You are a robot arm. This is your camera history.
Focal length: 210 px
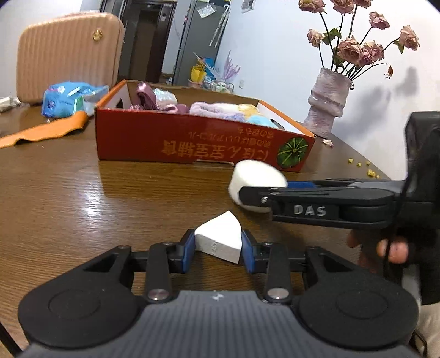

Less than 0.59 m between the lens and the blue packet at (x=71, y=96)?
Yes.
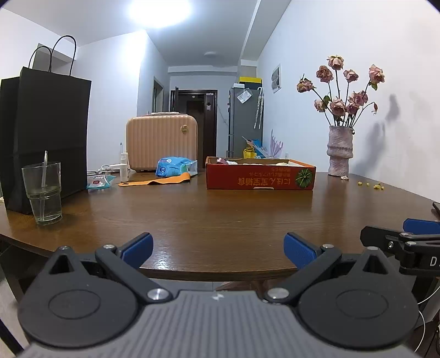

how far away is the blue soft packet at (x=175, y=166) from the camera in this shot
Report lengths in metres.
About 0.720 m.
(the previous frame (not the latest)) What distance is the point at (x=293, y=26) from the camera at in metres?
About 1.035 m.
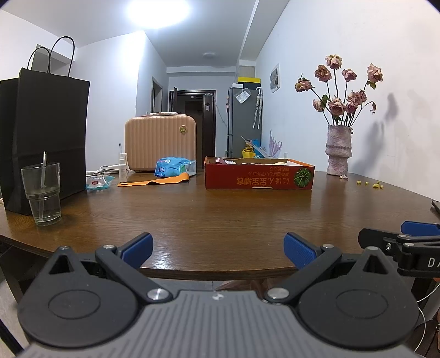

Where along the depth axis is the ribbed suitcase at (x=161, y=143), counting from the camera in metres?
About 0.811 m.
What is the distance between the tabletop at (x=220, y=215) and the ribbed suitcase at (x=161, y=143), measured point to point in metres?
About 0.542 m.
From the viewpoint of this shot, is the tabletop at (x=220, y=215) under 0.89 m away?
Yes.
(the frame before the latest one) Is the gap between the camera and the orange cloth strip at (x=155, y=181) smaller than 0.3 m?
No.
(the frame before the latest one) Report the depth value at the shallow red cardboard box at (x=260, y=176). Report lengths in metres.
About 0.567 m.
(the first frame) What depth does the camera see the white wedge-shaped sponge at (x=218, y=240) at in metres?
About 0.149 m.
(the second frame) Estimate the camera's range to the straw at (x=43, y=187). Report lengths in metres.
About 0.265 m.
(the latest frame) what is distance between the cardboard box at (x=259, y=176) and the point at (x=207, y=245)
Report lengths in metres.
About 0.342 m.
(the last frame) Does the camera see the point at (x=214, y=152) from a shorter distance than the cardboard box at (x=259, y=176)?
No.
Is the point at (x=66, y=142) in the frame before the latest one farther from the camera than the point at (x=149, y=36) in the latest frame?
No.
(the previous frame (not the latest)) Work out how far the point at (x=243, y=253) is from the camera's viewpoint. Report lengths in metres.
About 0.251 m.
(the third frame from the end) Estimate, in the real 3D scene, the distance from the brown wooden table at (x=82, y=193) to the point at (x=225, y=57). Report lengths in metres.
About 2.657 m.
